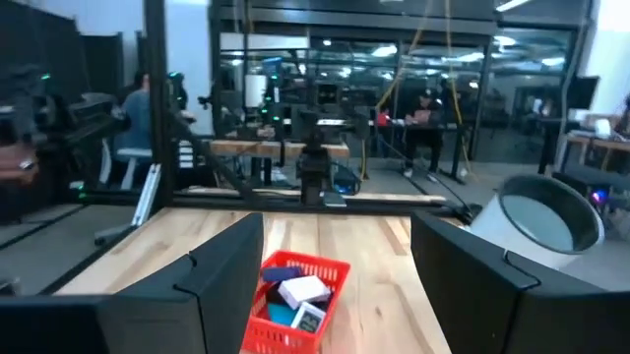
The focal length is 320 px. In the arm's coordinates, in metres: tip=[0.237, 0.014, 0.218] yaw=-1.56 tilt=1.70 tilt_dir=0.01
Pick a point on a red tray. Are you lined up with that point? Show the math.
Red tray: at (296, 294)
Where the gripper would land if lowered straight down: below the image
Error right in the image ≈ -0.028 m
Error up in the image ≈ 0.242 m
Image right, in the arm's axes = (cos(yaw), sin(yaw)) = (cos(-1.56), sin(-1.56)) = (0.011, -1.000)
Image up, in the arm's axes = (-sin(yaw), cos(yaw)) = (1.000, 0.011)
Move = error right × image right + error up × image up = -0.028 × (0.011, -1.000) + 0.242 × (1.000, 0.011) = (0.242, 0.031) m
Goal = tip + move = (0.237, 0.014) + (0.242, 0.031) = (0.479, 0.045) m
Distance to move = √(0.242² + 0.031²) = 0.244 m
Lined up (within 0.02 m)? 0.244 ≥ 0.02, so no
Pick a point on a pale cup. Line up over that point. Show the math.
Pale cup: at (536, 221)
Where the gripper would land if lowered straight down: below the image
Error right in the image ≈ 0.273 m
Error up in the image ≈ 0.274 m
Image right, in the arm's axes = (cos(yaw), sin(yaw)) = (cos(-1.56), sin(-1.56)) = (0.011, -1.000)
Image up, in the arm's axes = (-sin(yaw), cos(yaw)) = (1.000, 0.011)
Move = error right × image right + error up × image up = 0.273 × (0.011, -1.000) + 0.274 × (1.000, 0.011) = (0.277, -0.270) m
Goal = tip + move = (0.237, 0.014) + (0.277, -0.270) = (0.514, -0.256) m
Distance to move = √(0.277² + (-0.270)²) = 0.387 m
Lined up to begin with (within 0.02 m)? 0.387 ≥ 0.02, so no
